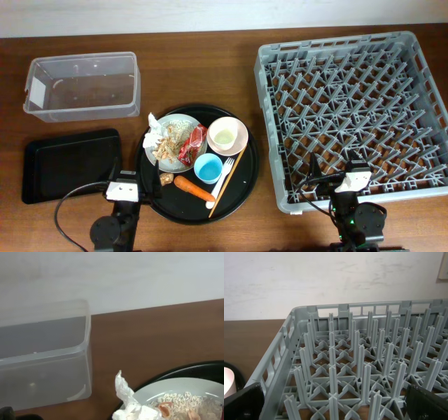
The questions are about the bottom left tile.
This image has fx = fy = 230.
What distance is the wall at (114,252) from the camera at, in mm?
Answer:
556 mm, roughly.
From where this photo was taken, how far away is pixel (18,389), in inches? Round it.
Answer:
About 13 in from the camera.
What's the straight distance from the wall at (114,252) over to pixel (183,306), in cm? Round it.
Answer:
My estimate is 23 cm.
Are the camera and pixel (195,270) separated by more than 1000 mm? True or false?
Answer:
False
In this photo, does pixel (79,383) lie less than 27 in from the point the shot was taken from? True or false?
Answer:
True
